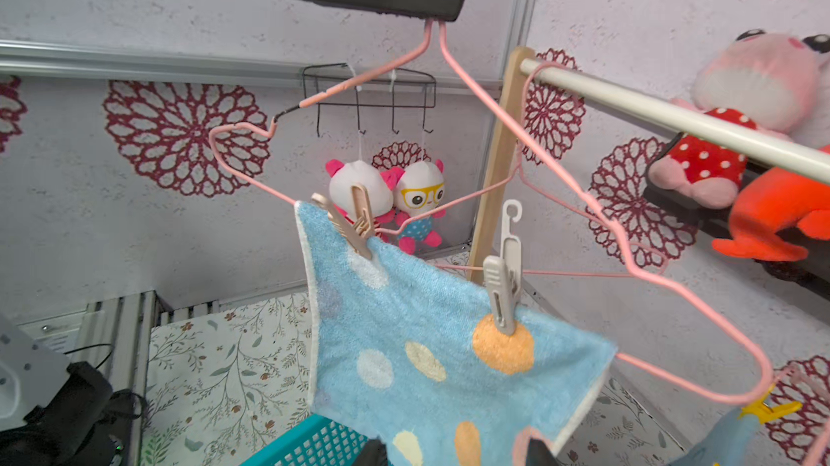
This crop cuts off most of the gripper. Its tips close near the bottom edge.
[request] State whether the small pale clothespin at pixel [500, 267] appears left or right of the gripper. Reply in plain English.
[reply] To bring the tool in line with the small pale clothespin at pixel [500, 267], nudge it right.
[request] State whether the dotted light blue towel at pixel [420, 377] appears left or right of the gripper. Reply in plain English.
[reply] To bring the tool in line with the dotted light blue towel at pixel [420, 377], nudge it left.
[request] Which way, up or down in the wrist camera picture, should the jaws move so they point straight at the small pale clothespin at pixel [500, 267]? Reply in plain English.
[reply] To face the small pale clothespin at pixel [500, 267] head-on, the arm should shift in its camera frame up.
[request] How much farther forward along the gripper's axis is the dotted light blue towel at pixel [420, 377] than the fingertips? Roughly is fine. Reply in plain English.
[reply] Depth-wise, along the approach, the dotted light blue towel at pixel [420, 377] lies in front of the fingers by 17 centimetres.
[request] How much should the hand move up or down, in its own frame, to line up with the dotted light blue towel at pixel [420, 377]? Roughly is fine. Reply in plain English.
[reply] For the arm to point straight at the dotted light blue towel at pixel [420, 377], its up/down shift in the tool frame is 13 centimetres down.
